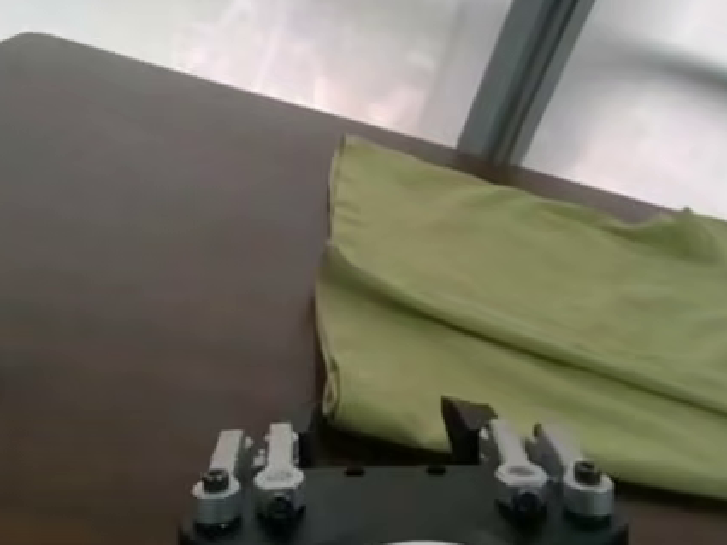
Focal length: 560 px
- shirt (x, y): (x=584, y=342)
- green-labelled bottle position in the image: green-labelled bottle not found
